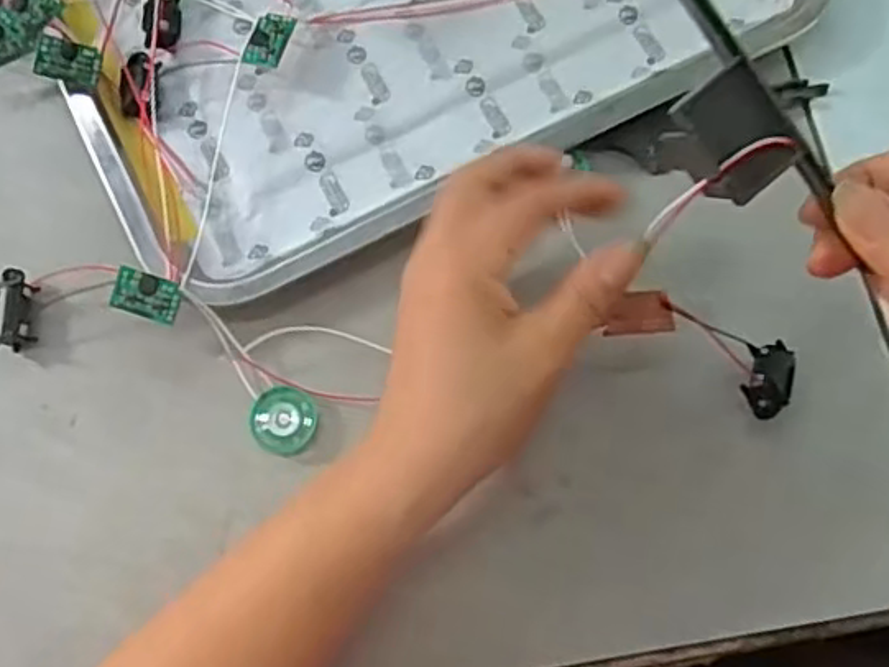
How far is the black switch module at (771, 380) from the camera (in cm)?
38.0
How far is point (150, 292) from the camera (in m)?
0.390
